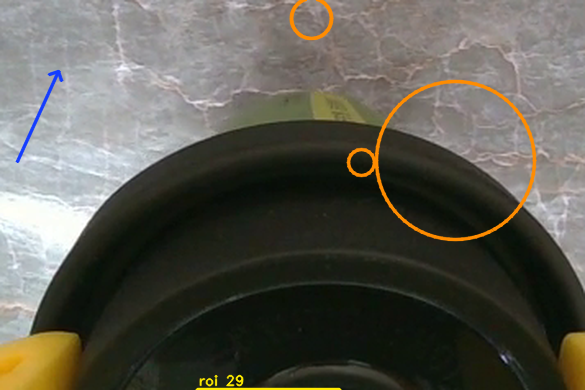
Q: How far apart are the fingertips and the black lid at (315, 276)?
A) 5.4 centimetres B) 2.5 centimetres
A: B)
